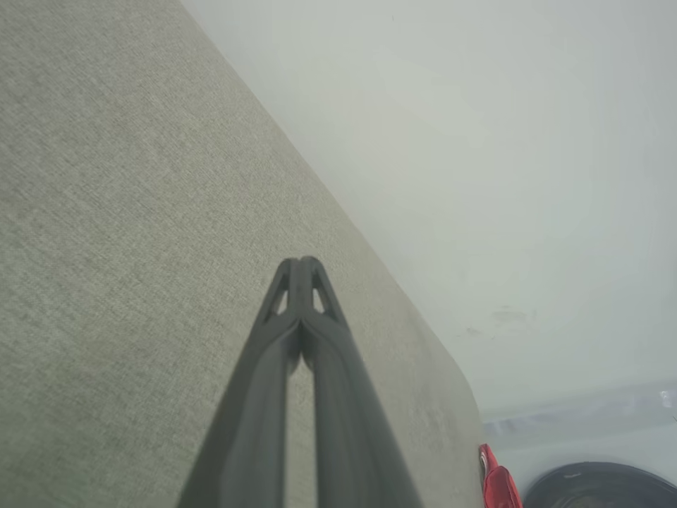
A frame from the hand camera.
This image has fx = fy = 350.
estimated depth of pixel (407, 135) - 61.5 cm
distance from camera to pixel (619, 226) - 71.6 cm
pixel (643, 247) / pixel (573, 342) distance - 32.4 cm
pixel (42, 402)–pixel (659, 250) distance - 100.7 cm
